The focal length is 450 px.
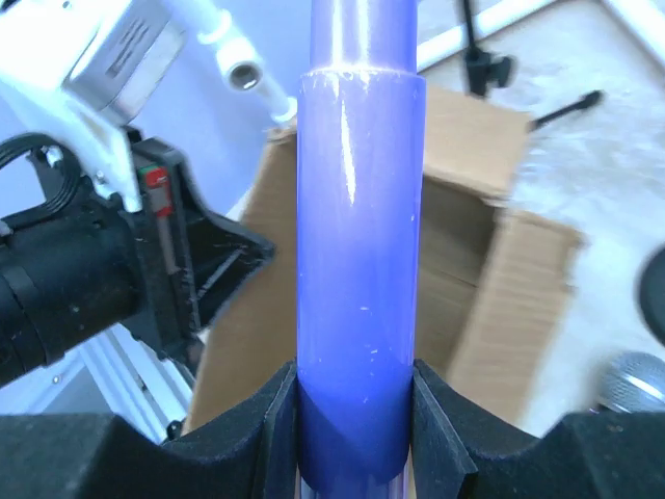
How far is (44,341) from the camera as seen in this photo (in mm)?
169

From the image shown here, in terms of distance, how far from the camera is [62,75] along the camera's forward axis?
136mm

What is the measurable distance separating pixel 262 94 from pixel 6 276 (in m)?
0.362

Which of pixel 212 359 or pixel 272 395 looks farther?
pixel 212 359

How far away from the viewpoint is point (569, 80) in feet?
1.471

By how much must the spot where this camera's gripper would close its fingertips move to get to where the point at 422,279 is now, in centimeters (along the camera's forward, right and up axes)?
(21.6, 6.6, 1.4)

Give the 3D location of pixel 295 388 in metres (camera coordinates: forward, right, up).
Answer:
(0.113, -0.009, -0.035)

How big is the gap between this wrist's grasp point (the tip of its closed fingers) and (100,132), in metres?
0.114

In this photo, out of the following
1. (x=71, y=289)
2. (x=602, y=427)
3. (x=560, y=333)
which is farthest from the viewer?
(x=560, y=333)

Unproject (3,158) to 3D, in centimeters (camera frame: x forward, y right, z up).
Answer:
(16.5, -11.5, 3.2)

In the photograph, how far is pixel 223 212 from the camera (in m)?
0.604

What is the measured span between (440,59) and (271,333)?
0.374m

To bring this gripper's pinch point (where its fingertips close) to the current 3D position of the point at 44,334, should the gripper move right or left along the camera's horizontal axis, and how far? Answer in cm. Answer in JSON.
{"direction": "left", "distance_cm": 11.1}

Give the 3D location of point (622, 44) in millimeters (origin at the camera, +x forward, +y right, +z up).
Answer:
(439, 296, 210)

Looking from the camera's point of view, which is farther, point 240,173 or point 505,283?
point 240,173

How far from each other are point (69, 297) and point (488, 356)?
0.636 ft

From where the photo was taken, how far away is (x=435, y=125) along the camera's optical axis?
24.4 cm

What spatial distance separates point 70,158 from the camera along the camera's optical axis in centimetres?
17.8

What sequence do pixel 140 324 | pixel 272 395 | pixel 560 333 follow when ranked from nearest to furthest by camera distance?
pixel 272 395
pixel 140 324
pixel 560 333

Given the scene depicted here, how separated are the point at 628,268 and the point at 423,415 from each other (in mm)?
371

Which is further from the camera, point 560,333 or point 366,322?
point 560,333

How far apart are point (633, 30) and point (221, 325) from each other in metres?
0.472

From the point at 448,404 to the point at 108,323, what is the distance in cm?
15.4

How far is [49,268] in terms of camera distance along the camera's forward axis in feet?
0.552

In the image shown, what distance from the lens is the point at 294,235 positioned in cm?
30.5

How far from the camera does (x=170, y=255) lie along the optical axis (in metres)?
0.192

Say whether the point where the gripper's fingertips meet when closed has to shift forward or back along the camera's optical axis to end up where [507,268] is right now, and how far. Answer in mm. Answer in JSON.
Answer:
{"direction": "forward", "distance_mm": 79}
